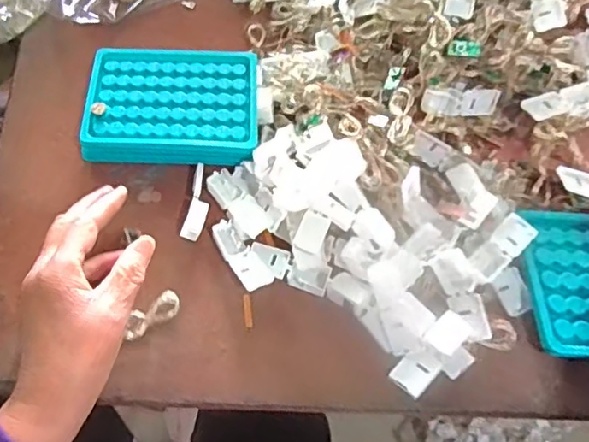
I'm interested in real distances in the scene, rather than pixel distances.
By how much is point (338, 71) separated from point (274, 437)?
1.190 feet

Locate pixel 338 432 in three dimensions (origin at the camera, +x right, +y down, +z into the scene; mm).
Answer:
(58, 363, 1131)

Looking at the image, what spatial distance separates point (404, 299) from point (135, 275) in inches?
6.73

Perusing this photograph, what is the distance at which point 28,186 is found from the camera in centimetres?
41.7

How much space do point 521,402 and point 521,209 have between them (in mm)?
129

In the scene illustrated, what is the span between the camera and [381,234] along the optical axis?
41.2 cm

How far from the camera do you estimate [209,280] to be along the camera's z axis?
0.41 meters

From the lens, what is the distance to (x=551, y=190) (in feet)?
1.54

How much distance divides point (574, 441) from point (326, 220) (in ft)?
2.80

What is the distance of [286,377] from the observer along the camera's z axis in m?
0.39

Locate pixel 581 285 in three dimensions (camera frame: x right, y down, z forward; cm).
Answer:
(17.4, 3.7, 44.1)

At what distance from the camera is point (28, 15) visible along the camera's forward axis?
1.655 ft

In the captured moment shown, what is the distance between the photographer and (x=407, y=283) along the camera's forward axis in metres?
0.41

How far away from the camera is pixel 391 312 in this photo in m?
0.40

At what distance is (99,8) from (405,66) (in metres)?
0.28

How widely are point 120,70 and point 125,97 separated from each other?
0.03 meters

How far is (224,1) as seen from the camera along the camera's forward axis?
21.44 inches

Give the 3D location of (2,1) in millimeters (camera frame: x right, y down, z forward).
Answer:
(-274, -207, 491)
